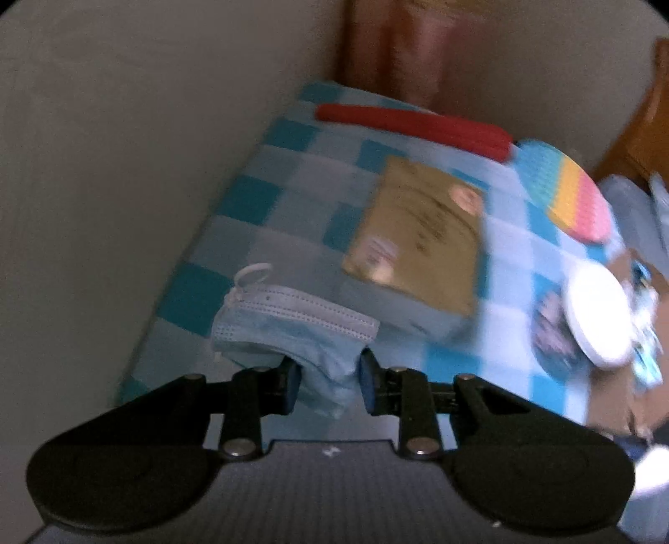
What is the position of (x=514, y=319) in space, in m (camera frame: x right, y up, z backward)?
(0.173, -0.036, -0.257)

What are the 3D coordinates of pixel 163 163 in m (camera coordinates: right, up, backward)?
(-0.119, 0.083, -0.186)

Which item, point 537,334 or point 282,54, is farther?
point 282,54

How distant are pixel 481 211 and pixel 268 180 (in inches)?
8.15

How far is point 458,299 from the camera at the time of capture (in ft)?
0.631

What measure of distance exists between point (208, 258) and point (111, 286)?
98 mm

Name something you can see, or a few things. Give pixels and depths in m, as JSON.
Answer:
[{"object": "pale blue face mask", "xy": [293, 331], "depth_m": 0.133}]

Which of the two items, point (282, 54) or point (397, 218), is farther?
point (282, 54)

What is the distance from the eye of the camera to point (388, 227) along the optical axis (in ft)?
0.691

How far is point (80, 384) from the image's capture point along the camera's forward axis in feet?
0.493

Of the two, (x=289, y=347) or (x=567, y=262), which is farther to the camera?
(x=567, y=262)

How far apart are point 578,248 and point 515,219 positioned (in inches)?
4.48

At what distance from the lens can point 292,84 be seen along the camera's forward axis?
0.352 metres

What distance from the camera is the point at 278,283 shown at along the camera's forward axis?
25.2 centimetres

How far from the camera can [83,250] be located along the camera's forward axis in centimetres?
13.6

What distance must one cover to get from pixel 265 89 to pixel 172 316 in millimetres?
252

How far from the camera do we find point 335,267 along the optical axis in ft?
0.866

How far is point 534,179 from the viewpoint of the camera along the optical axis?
35.0cm
